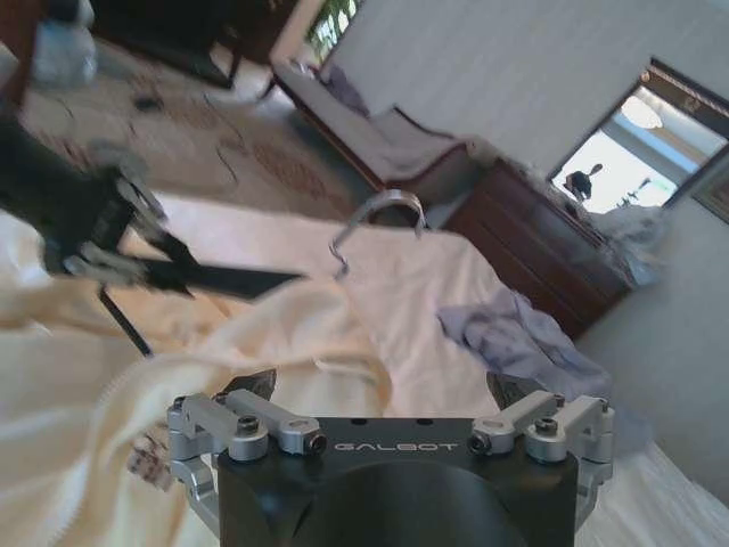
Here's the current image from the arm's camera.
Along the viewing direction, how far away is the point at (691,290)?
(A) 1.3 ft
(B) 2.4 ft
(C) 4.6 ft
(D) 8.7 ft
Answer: D
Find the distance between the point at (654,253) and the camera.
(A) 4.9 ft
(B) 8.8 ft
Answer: B
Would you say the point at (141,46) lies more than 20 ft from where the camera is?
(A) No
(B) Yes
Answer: A
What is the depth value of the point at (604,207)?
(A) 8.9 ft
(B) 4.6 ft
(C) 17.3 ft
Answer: A
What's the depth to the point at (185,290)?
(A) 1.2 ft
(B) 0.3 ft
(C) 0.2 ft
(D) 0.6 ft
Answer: A
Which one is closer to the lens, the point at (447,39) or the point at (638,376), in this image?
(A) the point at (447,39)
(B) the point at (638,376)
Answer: B
